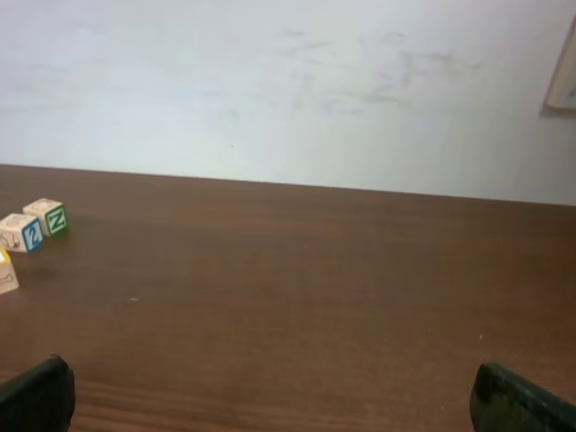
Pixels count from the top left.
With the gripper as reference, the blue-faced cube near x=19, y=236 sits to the left.
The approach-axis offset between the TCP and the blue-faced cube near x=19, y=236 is 12.0 in.
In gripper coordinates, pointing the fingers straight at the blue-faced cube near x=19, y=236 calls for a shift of 10.1 in left and 4.3 in down.
